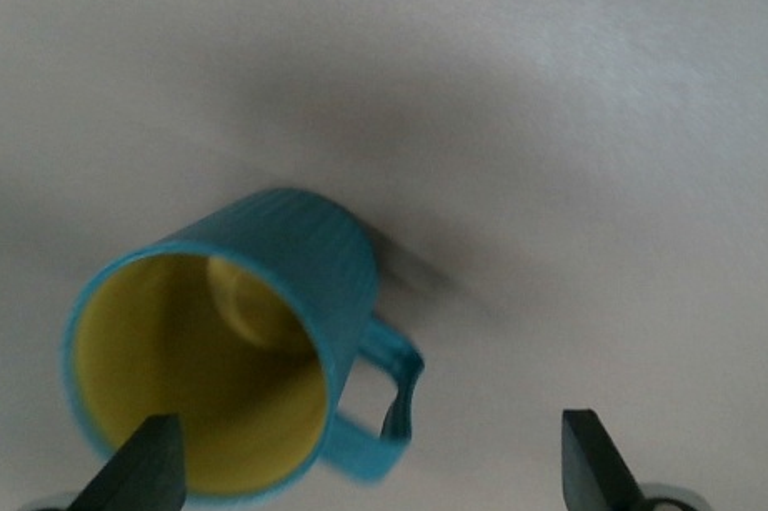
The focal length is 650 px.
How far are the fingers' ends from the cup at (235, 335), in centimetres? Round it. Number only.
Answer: 13
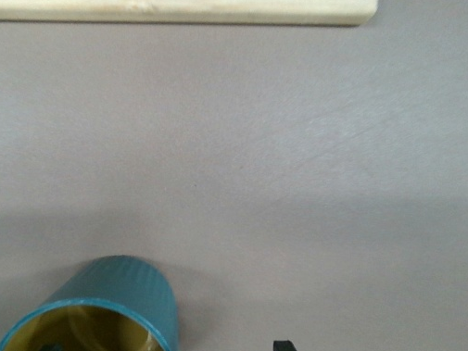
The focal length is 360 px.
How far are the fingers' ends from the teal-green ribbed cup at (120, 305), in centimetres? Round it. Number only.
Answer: 3
